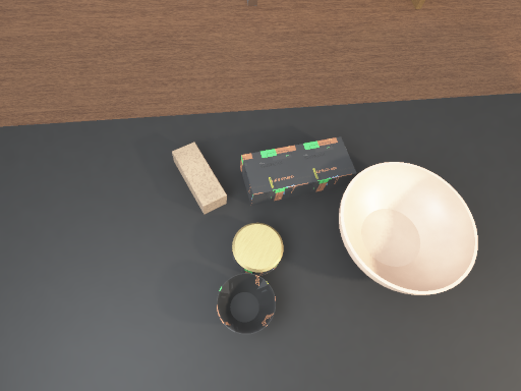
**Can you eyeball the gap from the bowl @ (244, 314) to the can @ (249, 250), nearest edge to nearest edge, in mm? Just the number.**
10

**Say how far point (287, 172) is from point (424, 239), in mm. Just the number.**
279

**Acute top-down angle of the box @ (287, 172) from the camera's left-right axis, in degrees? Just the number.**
16

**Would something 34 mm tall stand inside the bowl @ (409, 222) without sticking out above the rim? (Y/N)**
Y.

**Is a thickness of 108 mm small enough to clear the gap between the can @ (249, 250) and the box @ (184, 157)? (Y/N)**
N.

